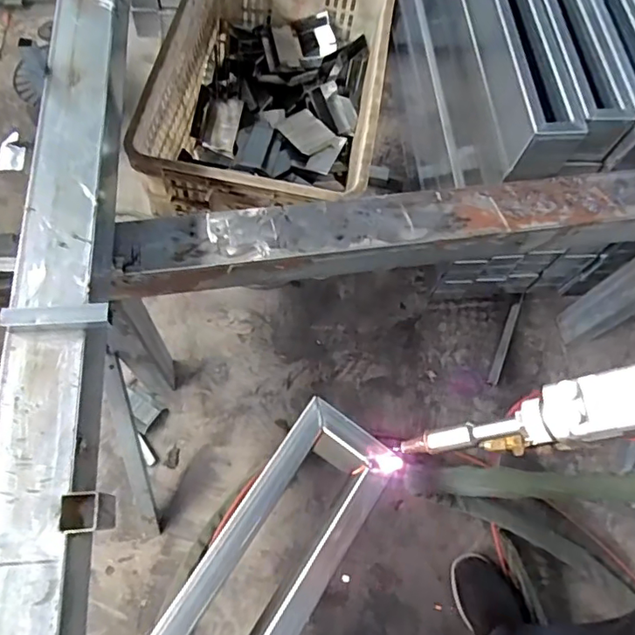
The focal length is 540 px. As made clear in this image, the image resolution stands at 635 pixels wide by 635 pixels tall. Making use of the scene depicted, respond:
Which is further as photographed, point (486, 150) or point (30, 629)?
point (486, 150)

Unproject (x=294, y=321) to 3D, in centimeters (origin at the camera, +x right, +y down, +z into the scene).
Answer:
(-5.8, 1.0, 135.6)

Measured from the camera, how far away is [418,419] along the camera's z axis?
50.20 inches

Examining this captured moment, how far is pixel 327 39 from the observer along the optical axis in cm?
106.6

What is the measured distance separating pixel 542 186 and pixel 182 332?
86.6 cm

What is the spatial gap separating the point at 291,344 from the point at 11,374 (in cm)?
83.4

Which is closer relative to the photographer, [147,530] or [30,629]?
[30,629]

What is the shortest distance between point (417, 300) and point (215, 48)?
770mm

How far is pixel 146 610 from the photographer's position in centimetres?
108.6

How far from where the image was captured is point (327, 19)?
1.034 m

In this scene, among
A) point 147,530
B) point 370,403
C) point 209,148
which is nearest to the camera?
point 209,148

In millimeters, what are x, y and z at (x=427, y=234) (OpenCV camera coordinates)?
(148, -113, 730)

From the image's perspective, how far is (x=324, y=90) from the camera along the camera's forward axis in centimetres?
107.2

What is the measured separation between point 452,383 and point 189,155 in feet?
2.656

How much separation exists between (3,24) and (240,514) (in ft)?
5.957

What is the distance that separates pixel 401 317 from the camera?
1.386 m

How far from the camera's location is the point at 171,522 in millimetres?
1146

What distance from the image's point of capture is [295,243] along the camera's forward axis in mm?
711

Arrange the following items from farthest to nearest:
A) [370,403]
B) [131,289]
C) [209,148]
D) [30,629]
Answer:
[370,403]
[209,148]
[131,289]
[30,629]

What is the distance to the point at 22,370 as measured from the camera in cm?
50.9

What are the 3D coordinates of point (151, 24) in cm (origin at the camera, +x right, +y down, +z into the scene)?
(-48.3, -85.5, 149.7)

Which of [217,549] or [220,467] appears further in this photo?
[220,467]

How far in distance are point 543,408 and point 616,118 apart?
2.235 ft
